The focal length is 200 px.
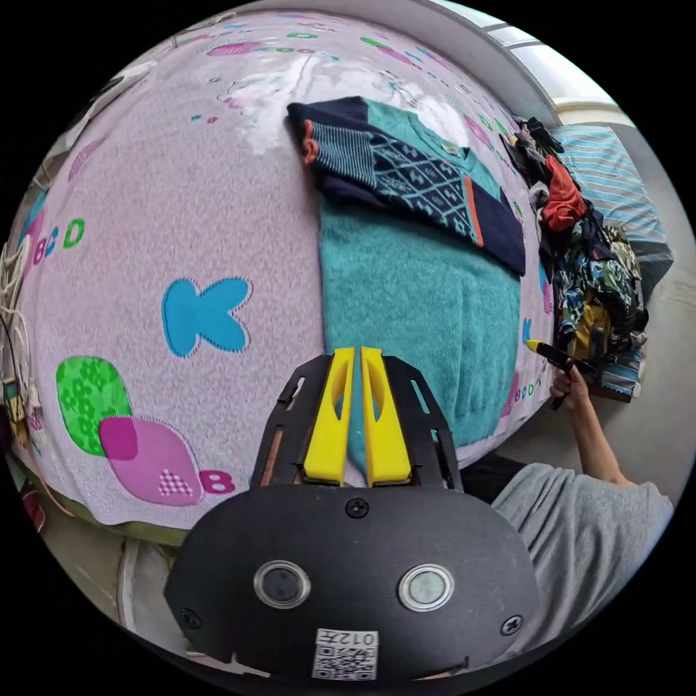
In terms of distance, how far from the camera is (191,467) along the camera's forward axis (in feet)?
0.52

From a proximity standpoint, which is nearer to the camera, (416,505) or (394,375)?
(416,505)

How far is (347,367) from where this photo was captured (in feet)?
0.37

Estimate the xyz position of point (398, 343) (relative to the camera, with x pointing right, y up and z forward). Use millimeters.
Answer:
(56, 13, 231)

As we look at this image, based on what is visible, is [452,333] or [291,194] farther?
[452,333]

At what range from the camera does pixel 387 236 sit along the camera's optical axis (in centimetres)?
20.8

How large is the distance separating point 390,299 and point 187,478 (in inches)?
12.08

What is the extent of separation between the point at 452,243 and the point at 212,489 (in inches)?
17.49

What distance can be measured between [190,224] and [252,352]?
5.49 inches

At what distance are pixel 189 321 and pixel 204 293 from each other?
0.03 metres

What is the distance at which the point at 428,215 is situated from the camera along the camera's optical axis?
0.671 feet

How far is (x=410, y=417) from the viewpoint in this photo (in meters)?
0.08

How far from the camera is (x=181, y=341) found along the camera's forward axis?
146 mm

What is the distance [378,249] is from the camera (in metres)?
0.21

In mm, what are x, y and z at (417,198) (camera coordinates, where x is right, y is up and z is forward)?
(83, 191, 199)

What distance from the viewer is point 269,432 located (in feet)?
0.24

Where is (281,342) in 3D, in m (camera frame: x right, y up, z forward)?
(-0.064, 0.011, 0.185)

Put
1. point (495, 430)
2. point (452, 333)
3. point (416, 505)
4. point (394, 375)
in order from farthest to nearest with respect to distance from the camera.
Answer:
1. point (495, 430)
2. point (452, 333)
3. point (394, 375)
4. point (416, 505)

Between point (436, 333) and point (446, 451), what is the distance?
0.704 ft

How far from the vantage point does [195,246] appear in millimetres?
137

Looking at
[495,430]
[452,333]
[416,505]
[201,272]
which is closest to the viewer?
[416,505]

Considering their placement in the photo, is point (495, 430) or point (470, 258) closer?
point (470, 258)
